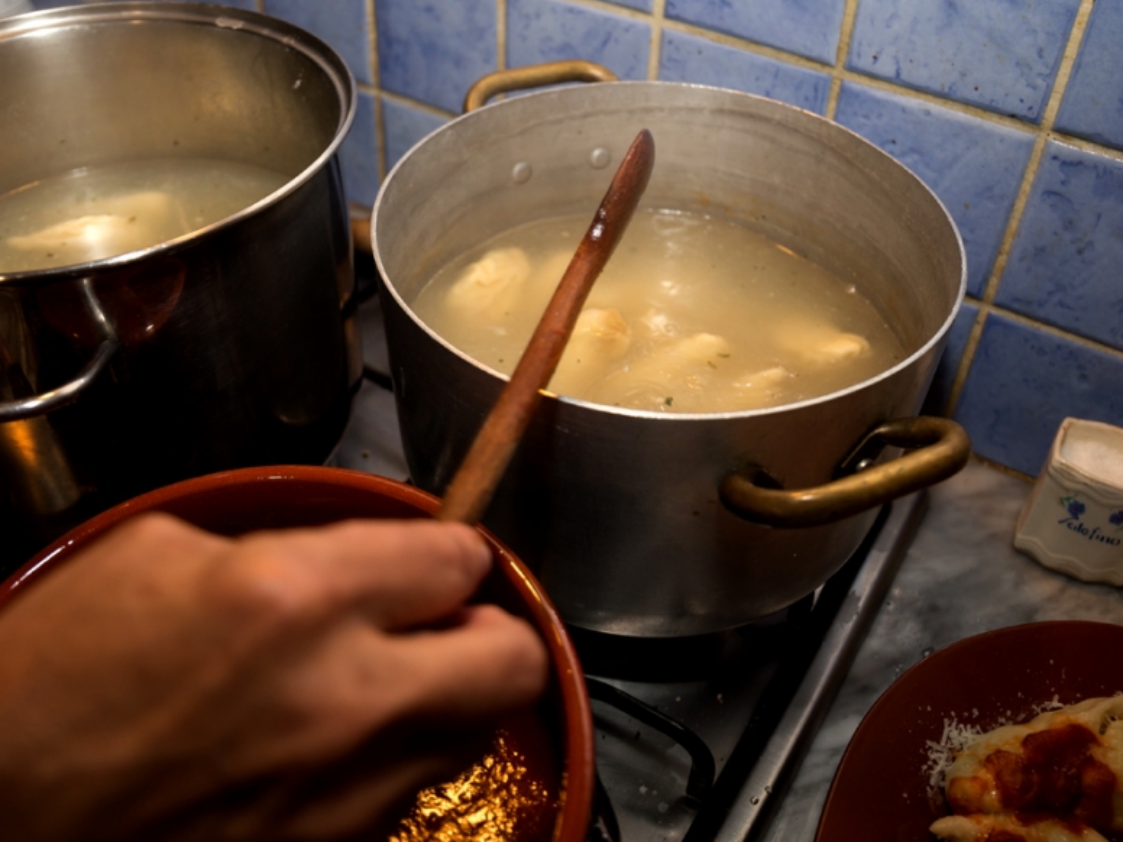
Q1. Let me know the depth of the wooden spoon.
(A) 19.8 centimetres
(B) 30.0 centimetres
(C) 13.0 centimetres
(D) 45.5 centimetres
A1. D

